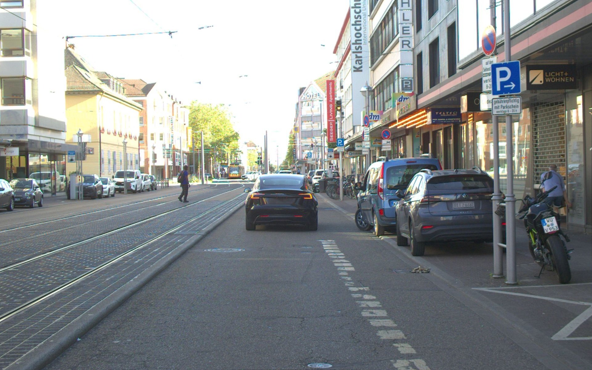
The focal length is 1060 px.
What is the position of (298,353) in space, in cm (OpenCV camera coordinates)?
(2, 142, 894)

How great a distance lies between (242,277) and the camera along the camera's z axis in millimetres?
15492

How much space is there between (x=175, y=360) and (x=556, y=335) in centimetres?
367

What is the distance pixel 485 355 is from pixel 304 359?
1557 mm

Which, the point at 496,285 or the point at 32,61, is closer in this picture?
the point at 496,285

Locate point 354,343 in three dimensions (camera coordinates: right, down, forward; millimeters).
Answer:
(528, 1415, 9517)

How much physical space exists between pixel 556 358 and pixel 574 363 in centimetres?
26

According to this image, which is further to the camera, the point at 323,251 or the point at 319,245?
the point at 319,245

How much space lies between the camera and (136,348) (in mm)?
9325

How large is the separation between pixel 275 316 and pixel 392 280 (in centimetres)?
420

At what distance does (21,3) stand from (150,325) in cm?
6373

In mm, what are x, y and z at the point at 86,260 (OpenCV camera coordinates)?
(-3476, 1245, 17582)

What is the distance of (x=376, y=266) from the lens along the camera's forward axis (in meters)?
17.6

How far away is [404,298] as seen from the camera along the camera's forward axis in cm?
1296

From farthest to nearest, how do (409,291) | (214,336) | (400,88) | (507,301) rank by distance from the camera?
1. (400,88)
2. (409,291)
3. (507,301)
4. (214,336)

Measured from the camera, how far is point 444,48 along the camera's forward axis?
43.9 m

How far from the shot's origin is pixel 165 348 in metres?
9.23

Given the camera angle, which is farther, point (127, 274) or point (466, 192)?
point (466, 192)

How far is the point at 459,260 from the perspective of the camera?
1812 cm

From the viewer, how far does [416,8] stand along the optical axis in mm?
49783

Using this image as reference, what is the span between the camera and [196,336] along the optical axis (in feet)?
32.4

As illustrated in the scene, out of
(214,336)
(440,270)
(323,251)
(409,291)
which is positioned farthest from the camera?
(323,251)

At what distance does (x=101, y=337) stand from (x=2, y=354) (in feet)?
4.72
